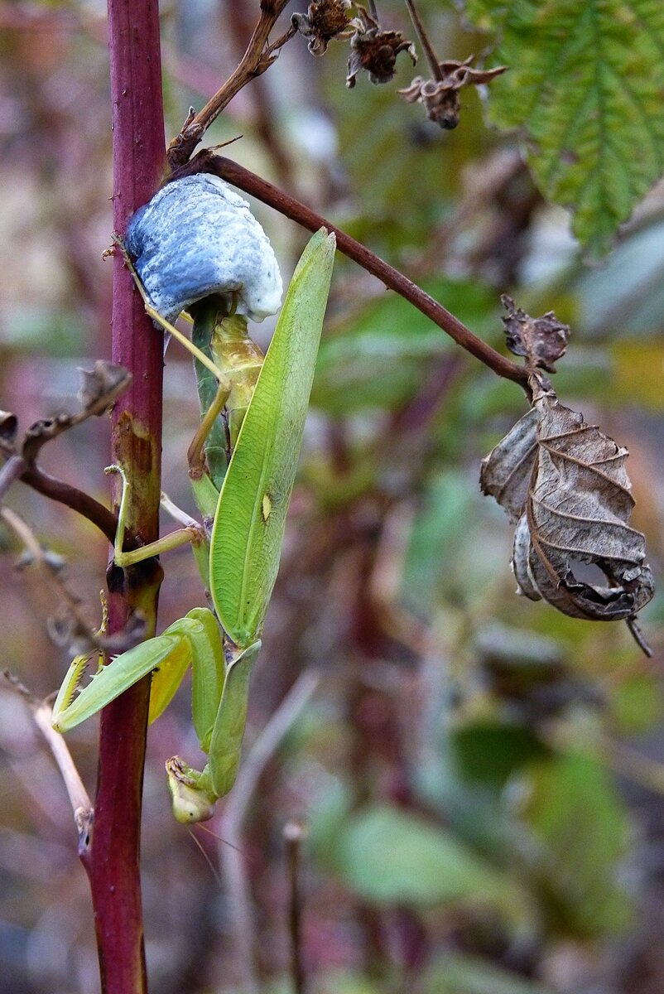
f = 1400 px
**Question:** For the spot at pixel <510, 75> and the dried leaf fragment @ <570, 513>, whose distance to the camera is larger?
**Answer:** spot at pixel <510, 75>

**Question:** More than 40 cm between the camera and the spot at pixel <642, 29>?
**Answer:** No.

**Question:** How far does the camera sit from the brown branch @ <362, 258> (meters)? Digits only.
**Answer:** 0.154

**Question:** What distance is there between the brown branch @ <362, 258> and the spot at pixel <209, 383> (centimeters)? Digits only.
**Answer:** 3.4

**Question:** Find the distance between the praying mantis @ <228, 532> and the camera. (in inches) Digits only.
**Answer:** 7.1

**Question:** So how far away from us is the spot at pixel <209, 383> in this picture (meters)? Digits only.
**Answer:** 0.180

